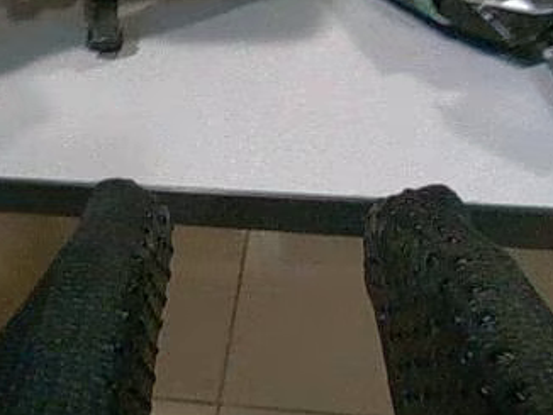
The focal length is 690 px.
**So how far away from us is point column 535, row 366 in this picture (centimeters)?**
6.5 cm

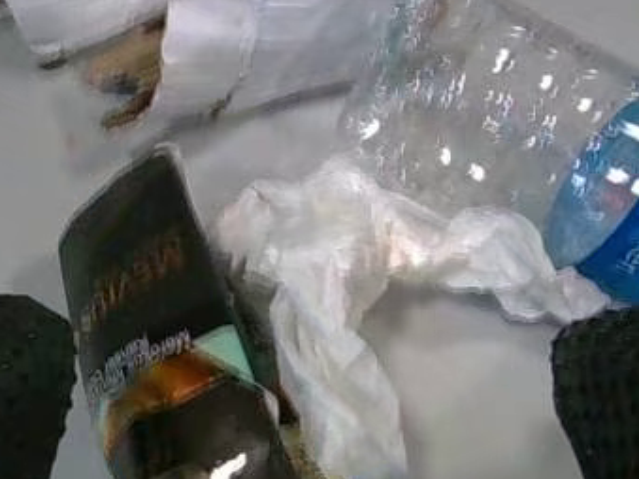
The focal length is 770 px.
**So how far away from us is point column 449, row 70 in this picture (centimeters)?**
17.7 cm

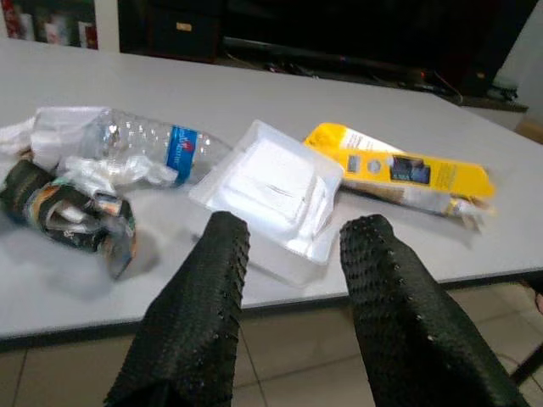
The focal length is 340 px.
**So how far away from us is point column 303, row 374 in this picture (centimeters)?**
89.2 cm

